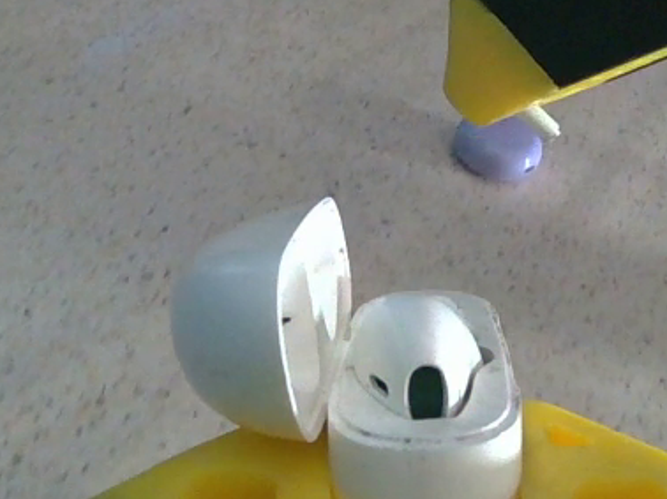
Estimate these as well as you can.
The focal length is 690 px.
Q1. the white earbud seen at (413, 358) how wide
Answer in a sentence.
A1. The estimated width of the white earbud seen at (413, 358) is 1.4 centimeters.

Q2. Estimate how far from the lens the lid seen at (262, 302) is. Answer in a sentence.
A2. The lid seen at (262, 302) is at a depth of 6.4 centimeters.

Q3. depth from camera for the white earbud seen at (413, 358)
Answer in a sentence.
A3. The camera sees the white earbud seen at (413, 358) at a depth of 6.8 centimeters.

